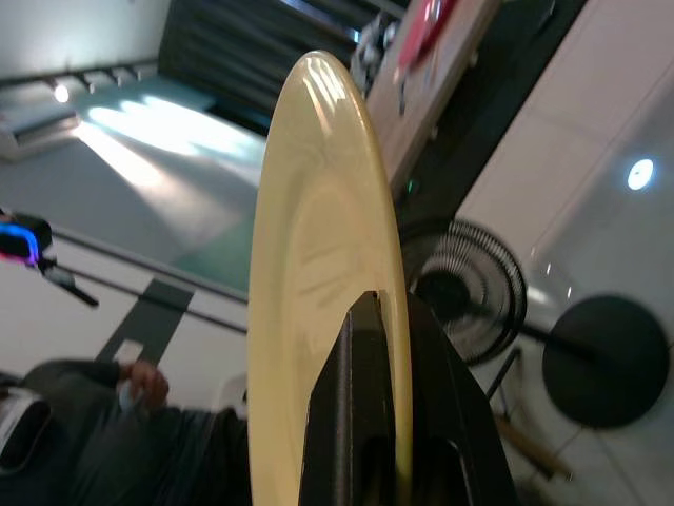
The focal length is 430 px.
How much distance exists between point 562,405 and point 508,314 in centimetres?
31.8

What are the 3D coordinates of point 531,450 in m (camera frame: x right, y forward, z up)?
(0.438, 0.963, -0.459)

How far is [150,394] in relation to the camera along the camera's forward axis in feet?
3.293

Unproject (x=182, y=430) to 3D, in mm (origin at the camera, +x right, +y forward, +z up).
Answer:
(-370, 1009, -433)

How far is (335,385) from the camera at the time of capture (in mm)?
72

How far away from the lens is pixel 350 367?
73 mm

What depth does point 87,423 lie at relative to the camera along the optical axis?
962 millimetres

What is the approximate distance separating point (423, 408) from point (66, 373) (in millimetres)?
1223

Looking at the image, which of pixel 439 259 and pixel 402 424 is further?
pixel 439 259

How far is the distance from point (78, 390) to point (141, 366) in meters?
0.143

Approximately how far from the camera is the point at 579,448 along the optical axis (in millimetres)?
908

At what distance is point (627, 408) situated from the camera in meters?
0.838

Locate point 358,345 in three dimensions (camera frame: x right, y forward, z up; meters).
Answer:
(0.004, 0.077, -0.017)

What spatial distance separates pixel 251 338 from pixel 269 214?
62 mm

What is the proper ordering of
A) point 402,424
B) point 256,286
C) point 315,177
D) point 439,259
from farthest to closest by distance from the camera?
point 439,259, point 256,286, point 315,177, point 402,424

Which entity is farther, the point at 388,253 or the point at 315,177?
the point at 315,177

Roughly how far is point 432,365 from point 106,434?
110.4 centimetres

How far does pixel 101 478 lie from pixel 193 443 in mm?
192

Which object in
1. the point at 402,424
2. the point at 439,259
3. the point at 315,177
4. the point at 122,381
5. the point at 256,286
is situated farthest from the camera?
the point at 122,381

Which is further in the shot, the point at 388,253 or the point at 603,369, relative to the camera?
the point at 603,369

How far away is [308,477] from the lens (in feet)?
0.204

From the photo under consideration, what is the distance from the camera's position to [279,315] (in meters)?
0.196

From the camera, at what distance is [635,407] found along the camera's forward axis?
32.53 inches
